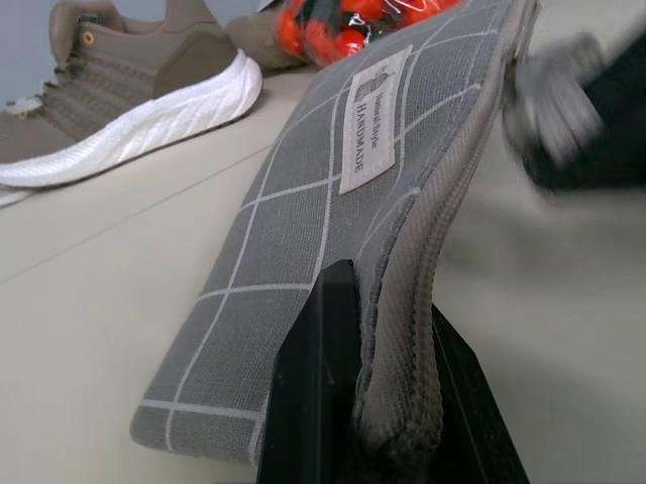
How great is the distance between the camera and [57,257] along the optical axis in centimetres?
23.1

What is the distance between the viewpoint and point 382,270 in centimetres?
6.7

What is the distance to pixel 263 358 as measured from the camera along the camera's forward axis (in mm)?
101

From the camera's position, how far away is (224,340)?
0.113 metres

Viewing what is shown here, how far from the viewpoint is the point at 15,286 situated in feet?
0.703

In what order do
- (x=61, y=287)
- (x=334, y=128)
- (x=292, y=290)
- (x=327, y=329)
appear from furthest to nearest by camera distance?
(x=61, y=287) > (x=334, y=128) > (x=292, y=290) > (x=327, y=329)

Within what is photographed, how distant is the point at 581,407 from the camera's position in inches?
3.75

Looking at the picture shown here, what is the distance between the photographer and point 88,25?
0.988ft

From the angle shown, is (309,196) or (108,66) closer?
(309,196)

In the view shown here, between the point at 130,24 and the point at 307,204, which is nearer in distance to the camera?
the point at 307,204

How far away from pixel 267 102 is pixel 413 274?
1.116ft

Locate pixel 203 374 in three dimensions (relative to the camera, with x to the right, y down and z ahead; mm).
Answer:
(-32, 35, 107)

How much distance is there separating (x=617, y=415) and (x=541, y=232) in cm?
6.8

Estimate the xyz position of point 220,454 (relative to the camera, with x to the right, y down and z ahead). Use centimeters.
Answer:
(-2.4, 4.9, 9.1)

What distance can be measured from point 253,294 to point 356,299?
0.189 feet

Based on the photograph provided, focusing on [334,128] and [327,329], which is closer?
[327,329]

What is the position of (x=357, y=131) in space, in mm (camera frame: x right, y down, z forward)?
(11, -36, 128)

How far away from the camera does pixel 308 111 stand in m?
0.157

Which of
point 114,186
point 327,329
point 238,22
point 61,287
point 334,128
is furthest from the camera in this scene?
point 238,22

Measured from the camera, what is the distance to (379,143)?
0.118 meters

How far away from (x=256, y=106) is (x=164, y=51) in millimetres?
89

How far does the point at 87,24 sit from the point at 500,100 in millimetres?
329

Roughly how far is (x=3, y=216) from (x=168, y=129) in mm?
145
